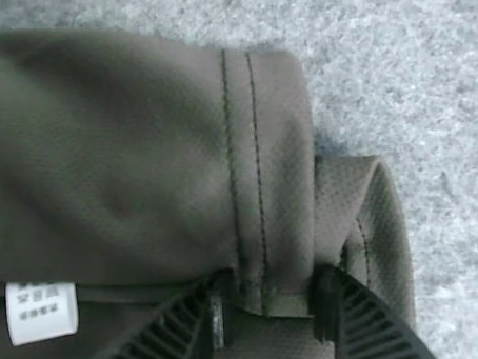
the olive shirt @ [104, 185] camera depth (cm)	11.3
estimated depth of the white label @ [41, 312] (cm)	11.5
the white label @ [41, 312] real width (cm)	1.6
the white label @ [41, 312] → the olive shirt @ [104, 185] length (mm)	34
